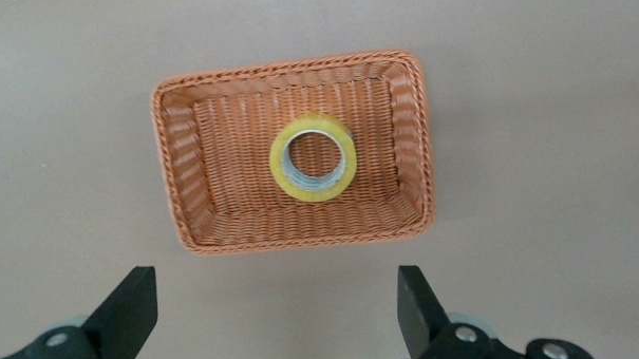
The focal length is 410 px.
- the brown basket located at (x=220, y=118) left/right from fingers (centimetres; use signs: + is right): -11
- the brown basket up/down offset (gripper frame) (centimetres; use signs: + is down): -3
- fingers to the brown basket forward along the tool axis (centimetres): 42
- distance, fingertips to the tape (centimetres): 39
